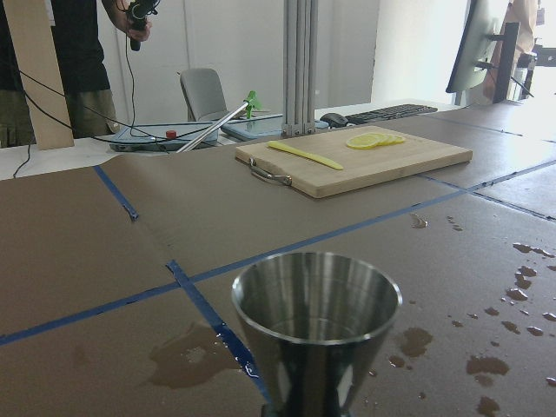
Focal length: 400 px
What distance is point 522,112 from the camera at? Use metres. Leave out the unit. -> 1.089
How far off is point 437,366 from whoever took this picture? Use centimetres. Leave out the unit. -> 26.1
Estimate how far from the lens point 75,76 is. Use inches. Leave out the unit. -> 56.5
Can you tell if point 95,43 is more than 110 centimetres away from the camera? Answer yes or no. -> yes
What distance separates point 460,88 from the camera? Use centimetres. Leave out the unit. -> 124.8
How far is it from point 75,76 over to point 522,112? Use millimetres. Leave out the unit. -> 1442
